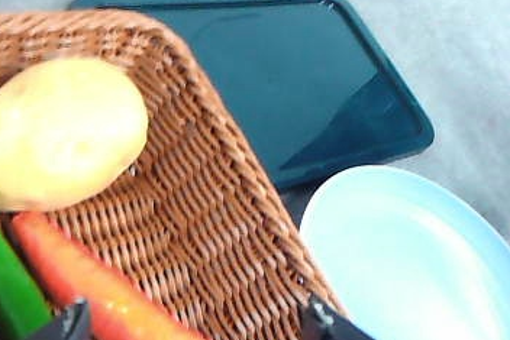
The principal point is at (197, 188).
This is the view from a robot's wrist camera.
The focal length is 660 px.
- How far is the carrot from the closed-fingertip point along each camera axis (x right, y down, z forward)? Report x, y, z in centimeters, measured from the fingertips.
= (-2.0, 3.6, 14.3)
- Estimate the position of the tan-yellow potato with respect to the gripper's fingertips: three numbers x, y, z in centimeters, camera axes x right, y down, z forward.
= (-6.1, -5.0, 14.7)
